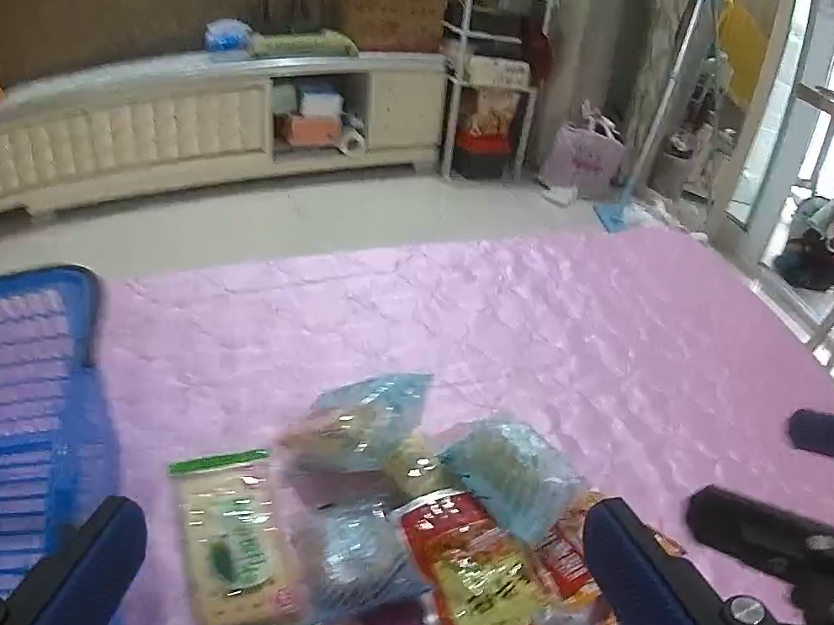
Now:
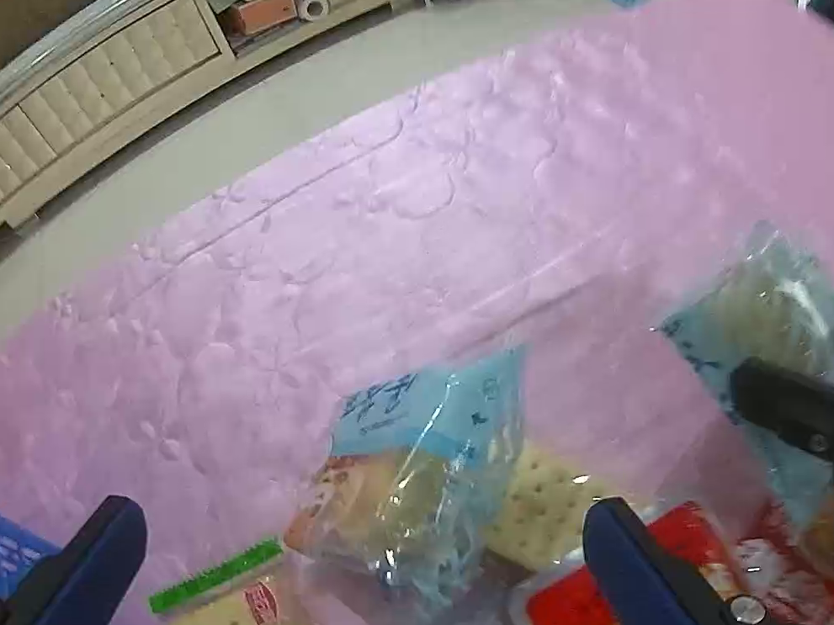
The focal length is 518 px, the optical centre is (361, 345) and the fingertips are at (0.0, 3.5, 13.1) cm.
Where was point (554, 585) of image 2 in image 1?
[415, 509]
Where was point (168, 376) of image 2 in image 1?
[214, 354]
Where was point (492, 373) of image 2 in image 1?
[415, 380]
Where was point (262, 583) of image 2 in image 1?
[249, 470]
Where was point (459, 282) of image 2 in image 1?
[404, 359]
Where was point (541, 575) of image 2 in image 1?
[410, 503]
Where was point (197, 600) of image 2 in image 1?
[201, 472]
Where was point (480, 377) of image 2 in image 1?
[407, 381]
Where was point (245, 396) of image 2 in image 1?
[264, 378]
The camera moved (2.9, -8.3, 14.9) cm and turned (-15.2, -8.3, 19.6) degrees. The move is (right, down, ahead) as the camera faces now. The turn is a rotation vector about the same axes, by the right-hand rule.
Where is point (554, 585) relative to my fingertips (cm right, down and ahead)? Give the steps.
Match in image 1: (415, 509)
Lens distortion: too large to triangulate
Estimated depth ≈ 13.7 cm
Right of the camera ≈ 5.9 cm
Down from the camera ≈ 7.3 cm
Offset = (right, down, depth) − fingertips = (5.9, 7.3, 13.7) − (0.0, 3.5, 13.1) = (5.9, 3.8, 0.6) cm
Between the fingers? no
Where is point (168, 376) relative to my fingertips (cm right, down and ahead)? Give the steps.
Match in image 1: (214, 354)
Lens distortion: small
Without the rotation = (214, 354) rotated by (15.2, 8.3, -19.6) degrees = (277, 255)
Parallax in y = 255 − 376 = -121 px
Pixels from centre = 255 − 345 = -90 px
Depth = (focal length × move down − pixels from centre × move ahead) / parallax = (518 × (-8.3) − (-90) × 14.9) / (-121) = (-4299.4 − (-1341)) / (-121) = -2958.4 / (-121) = 24.4 cm
Right of the camera ≈ -9.6 cm
Down from the camera ≈ 1.5 cm
Offset = (right, down, depth) − fingertips = (-9.6, 1.5, 24.4) − (0.0, 3.5, 13.1) = (-9.6, -2.0, 11.3) cm
Between the fingers? no
